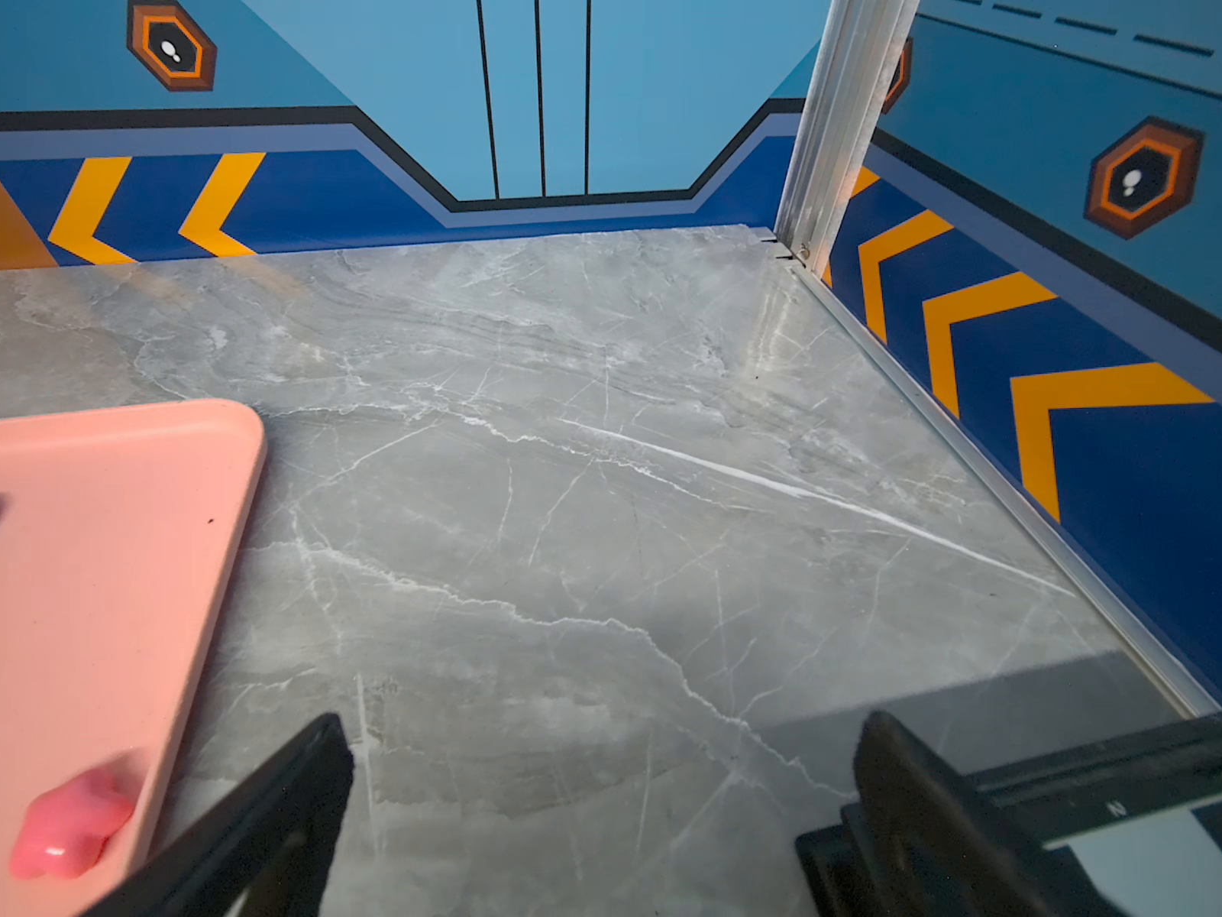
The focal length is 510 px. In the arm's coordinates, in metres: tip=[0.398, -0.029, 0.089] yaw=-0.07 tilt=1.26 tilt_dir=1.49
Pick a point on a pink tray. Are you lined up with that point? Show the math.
Pink tray: pixel (50, 628)
Where the gripper would land, going straight down: (595, 841)
Error right in the picture ≈ -0.191 m
Error up in the picture ≈ 0.054 m
Picture right, in the arm's axes = (cos(yaw), sin(yaw)) = (cos(-0.07), sin(-0.07)) = (0.998, -0.070)
Picture up, in the arm's axes = (-sin(yaw), cos(yaw)) = (0.070, 0.998)
Move = error right · picture right + error up · picture up = -0.191 · (0.998, -0.070) + 0.054 · (0.070, 0.998) = (-0.187, 0.067) m
New position = tip + move = (0.398, -0.029) + (-0.187, 0.067) = (0.211, 0.038) m
Distance to move = √((-0.187)² + 0.067²) = 0.199 m
Lined up (within 0.02 m)? 0.199 ≥ 0.02, so no
